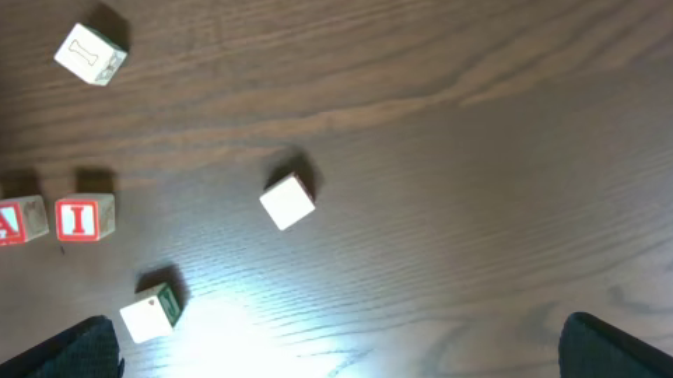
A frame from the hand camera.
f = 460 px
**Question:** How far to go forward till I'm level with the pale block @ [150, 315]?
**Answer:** 195 mm.

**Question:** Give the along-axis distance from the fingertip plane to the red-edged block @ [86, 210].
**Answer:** 215 mm.

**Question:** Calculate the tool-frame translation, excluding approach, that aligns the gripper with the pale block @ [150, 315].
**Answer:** Left 137 mm; down 161 mm.

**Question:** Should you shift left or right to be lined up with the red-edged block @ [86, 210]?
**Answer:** Left.

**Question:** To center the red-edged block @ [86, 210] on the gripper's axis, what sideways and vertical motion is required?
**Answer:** Left 178 mm; down 82 mm.

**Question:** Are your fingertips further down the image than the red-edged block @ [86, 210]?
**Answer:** Yes.

